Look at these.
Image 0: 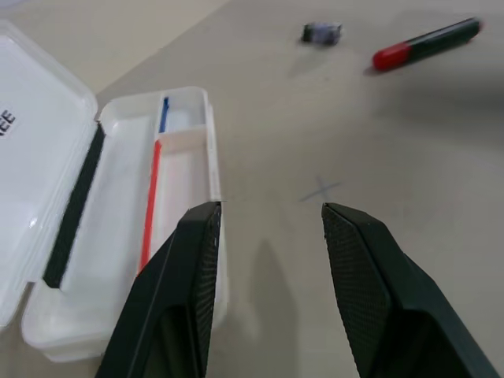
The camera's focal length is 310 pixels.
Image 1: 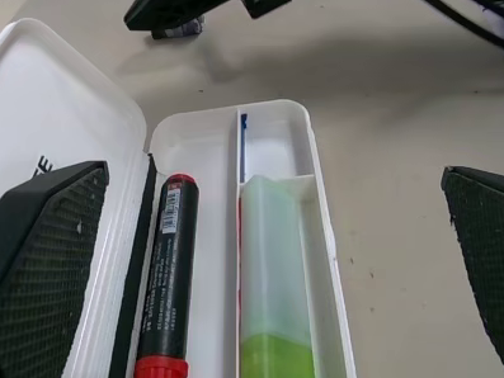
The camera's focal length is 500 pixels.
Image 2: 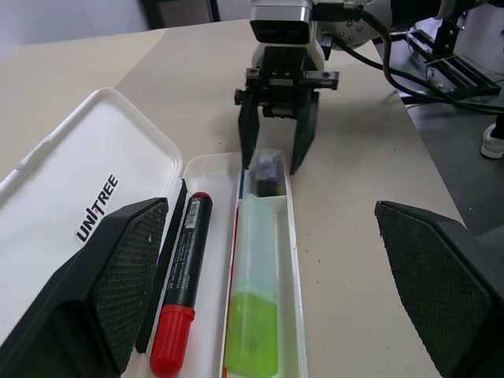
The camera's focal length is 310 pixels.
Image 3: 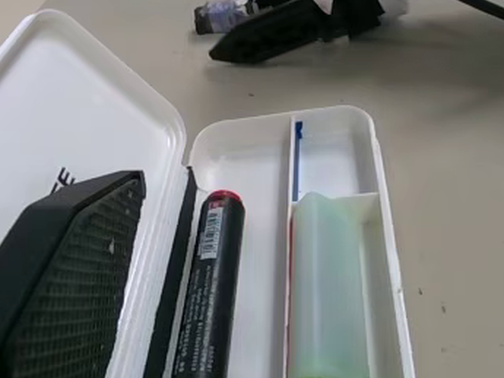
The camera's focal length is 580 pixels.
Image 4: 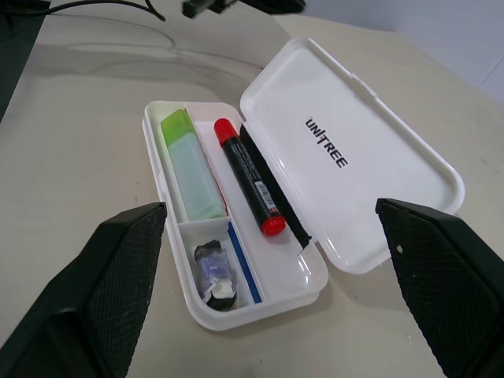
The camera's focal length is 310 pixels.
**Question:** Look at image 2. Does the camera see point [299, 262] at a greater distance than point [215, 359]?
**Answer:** Yes.

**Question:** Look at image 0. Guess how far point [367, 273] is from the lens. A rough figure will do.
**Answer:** Depth: 3 inches.

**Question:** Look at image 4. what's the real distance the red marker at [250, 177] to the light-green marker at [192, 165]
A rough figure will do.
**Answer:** Roughly 2 inches.

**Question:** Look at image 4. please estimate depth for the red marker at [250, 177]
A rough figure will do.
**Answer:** I'd estimate 10 inches.

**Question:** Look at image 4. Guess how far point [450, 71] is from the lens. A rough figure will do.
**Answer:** It's about 26 inches away.

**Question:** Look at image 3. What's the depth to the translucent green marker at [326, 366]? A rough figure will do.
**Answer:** The translucent green marker at [326, 366] sits about 7 inches away.

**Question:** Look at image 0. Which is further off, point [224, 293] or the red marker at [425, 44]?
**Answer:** Probably the red marker at [425, 44].

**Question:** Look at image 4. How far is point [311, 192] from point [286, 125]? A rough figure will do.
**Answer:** Straight line: 3 inches.

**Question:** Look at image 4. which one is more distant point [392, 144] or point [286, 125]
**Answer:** Point [286, 125], I'd say.

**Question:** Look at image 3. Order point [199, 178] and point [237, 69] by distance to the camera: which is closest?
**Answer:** The nearer one is point [199, 178].

